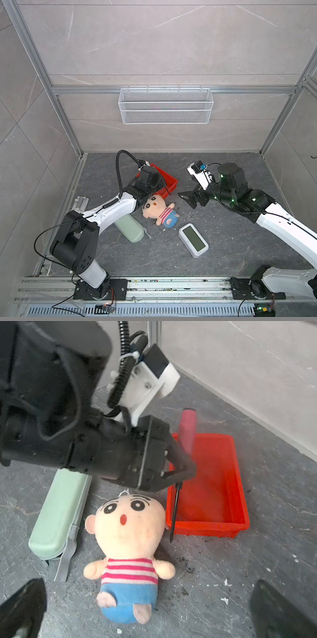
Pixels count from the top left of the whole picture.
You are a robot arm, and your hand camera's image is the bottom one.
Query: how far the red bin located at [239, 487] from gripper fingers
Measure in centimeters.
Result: Around 32.7 centimeters, I'd say.
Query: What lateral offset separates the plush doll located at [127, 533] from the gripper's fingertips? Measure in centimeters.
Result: Looks like 3.0 centimeters to the left.
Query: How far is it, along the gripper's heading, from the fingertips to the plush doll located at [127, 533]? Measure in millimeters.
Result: 178 millimeters.
